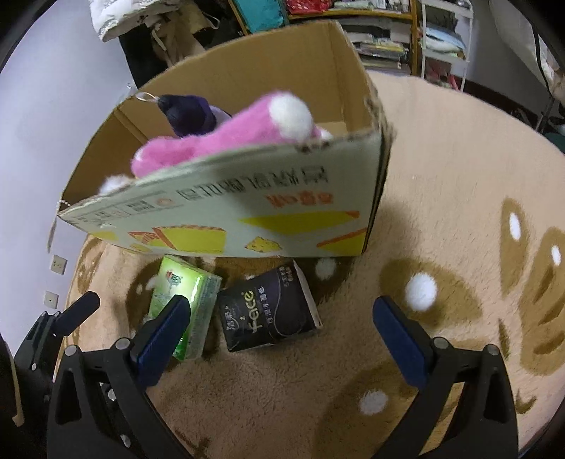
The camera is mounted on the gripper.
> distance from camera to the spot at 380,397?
0.106 metres
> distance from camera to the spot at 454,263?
0.124 metres
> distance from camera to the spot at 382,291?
0.136 metres
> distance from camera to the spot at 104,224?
0.116 metres
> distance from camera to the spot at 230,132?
0.077 metres
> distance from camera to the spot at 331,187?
0.072 metres
